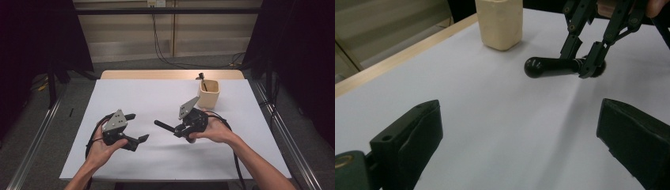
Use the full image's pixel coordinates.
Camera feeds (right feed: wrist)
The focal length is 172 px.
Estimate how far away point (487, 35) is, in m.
0.385
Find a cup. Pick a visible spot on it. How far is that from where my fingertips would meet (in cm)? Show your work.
Where the fingertips would meet: at (517, 106), depth ≈ 11.4 cm
Cup: at (499, 21), depth ≈ 34.4 cm
Ahead = object depth - fingertip depth = 34.4 - 11.4 = 23.0 cm
Right of the fingertips ≈ -1.6 cm
Down from the fingertips ≈ -15.5 cm
Total distance = sqrt(ahead^2 + right^2 + down^2) = sqrt(23.0^2 + (-1.6)^2 + (-15.5)^2) = 27.8 cm
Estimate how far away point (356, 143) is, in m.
0.241
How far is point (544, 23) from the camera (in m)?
0.494
